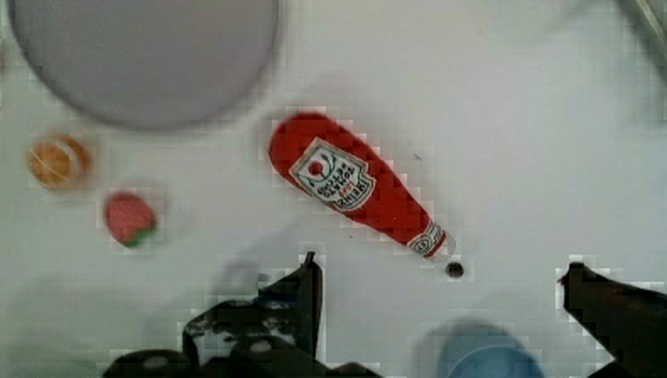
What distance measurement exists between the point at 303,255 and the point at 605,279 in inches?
13.97

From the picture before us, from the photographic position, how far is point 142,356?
100mm

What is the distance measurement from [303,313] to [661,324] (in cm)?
8.4

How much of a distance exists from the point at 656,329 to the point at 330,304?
38.2 cm

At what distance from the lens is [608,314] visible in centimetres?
14.7

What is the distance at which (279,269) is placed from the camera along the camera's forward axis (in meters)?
0.486

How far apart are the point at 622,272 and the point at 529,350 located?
0.109 metres

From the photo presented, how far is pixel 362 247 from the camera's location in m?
0.488

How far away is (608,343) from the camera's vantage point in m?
0.147

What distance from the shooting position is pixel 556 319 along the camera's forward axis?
0.474 meters

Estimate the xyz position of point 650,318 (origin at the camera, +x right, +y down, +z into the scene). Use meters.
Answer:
(0.077, 0.031, 0.126)

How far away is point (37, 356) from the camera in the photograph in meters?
0.496

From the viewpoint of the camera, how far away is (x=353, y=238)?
1.601 ft

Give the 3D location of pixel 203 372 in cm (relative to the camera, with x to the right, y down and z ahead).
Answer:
(-2.5, 3.5, 10.2)

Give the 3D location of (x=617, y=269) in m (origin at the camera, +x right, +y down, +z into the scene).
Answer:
(0.257, 0.073, 0.471)

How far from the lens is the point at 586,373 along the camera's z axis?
467 mm

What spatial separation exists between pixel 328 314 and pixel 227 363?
0.393 m
